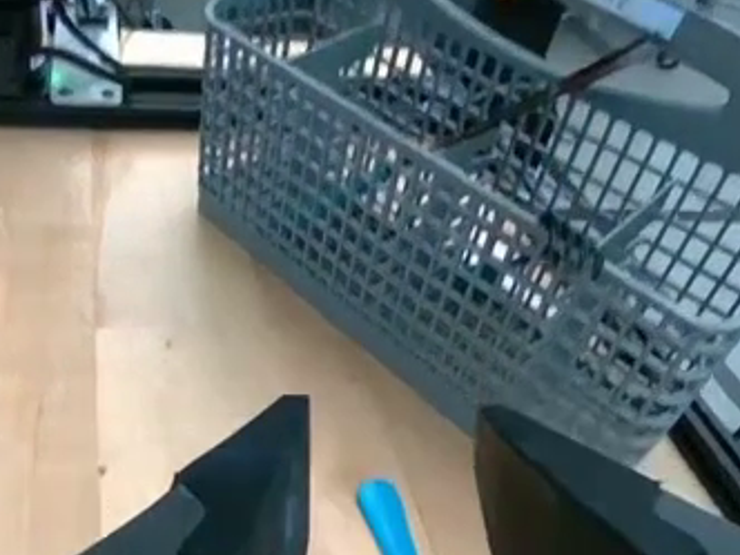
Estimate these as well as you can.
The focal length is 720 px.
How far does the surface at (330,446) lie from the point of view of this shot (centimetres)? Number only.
35.1
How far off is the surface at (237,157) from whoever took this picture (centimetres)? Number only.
42.5
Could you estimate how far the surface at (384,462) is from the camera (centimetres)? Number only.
35.1
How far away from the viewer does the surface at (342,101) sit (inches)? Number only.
13.8
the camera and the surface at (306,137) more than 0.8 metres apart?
no
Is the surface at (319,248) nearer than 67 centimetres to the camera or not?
yes
